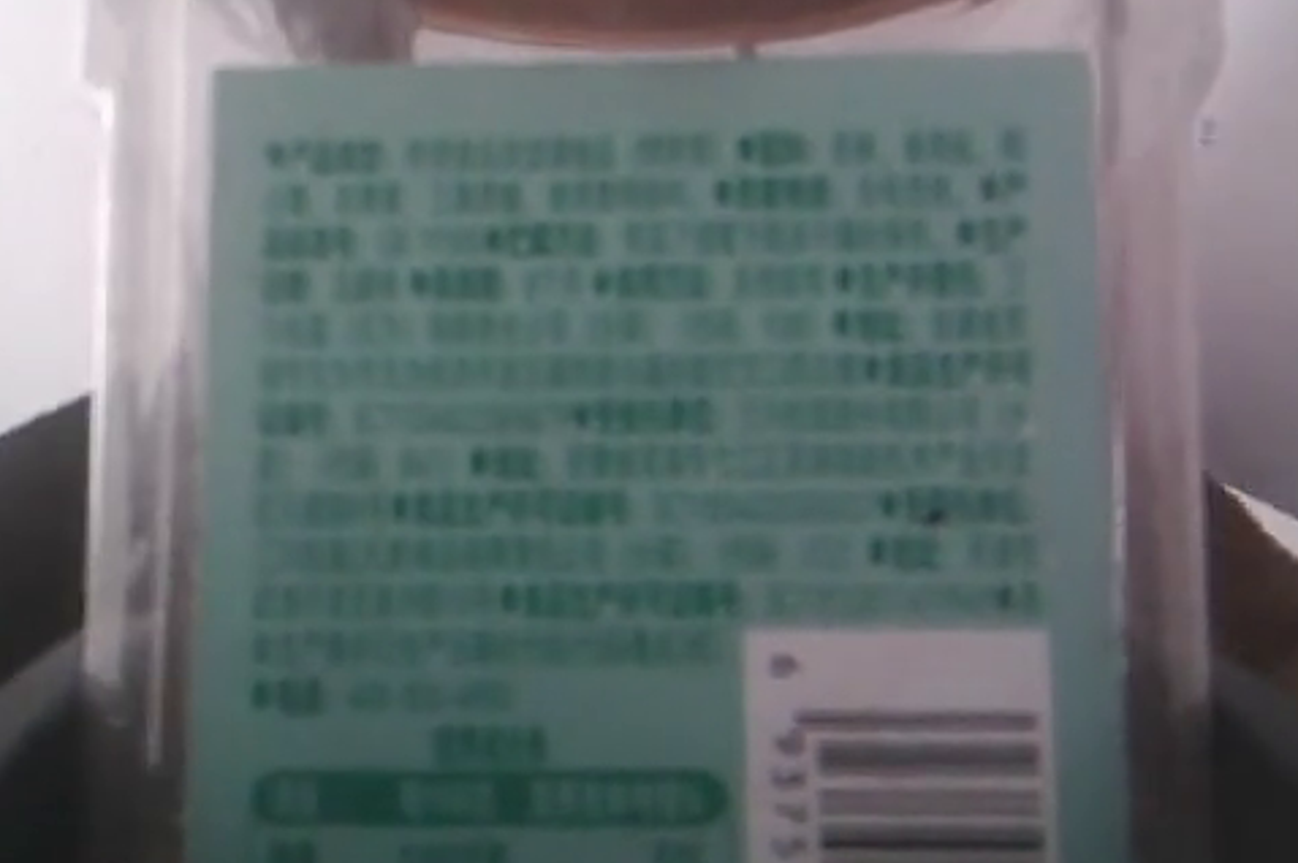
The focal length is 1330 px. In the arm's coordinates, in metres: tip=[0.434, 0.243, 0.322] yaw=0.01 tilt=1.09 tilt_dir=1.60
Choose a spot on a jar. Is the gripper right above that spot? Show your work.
Jar: pixel (650, 310)
Spot straight below the gripper: (612, 715)
Error right in the picture ≈ 0.003 m
Error up in the picture ≈ -0.007 m, after correcting for the viewing angle (in raw pixels, the point is above the landing spot)
Picture right, in the arm's axes = (cos(yaw), sin(yaw)) = (cos(0.01), sin(0.01)) = (1.000, 0.010)
Picture up, in the arm's axes = (-sin(yaw), cos(yaw)) = (-0.010, 1.000)
Move = error right · picture right + error up · picture up = 0.003 · (1.000, 0.010) + (-0.007) · (-0.010, 1.000) = (0.003, -0.007) m
Goal = tip + move = (0.434, 0.243) + (0.003, -0.007) = (0.437, 0.236) m
Distance to move = √(0.003² + (-0.007)²) = 0.008 m
Lined up (within 0.02 m)? 0.008 < 0.02, so yes
